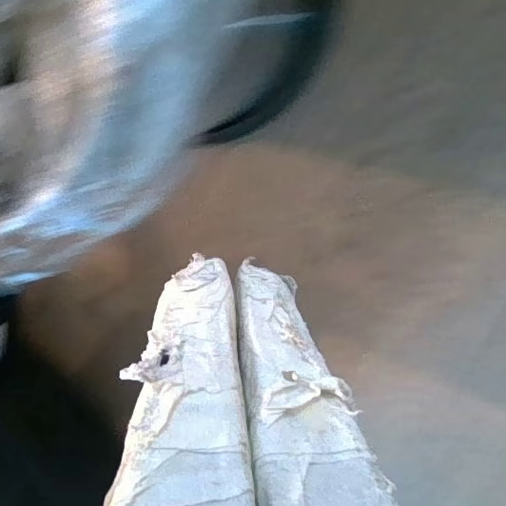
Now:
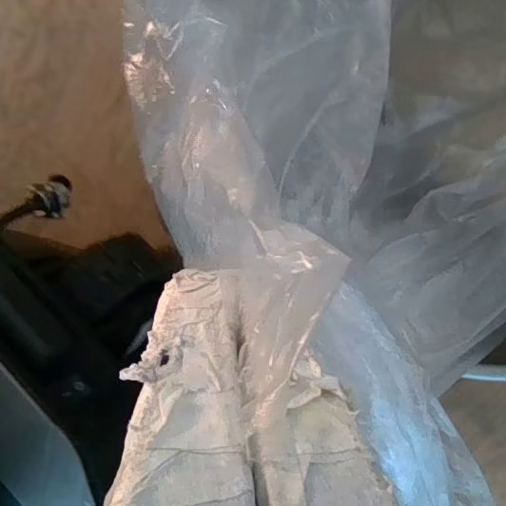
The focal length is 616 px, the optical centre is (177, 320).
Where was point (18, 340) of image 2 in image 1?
out of view
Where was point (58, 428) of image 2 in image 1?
out of view
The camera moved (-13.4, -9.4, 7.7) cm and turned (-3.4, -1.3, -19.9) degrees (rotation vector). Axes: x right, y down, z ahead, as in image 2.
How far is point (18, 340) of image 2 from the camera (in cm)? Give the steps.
Same point in image 1: out of view, so can't triangulate
Depth ≈ 43.3 cm
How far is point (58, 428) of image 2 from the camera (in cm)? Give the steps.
Same point in image 1: out of view, so can't triangulate
Depth ≈ 40.0 cm
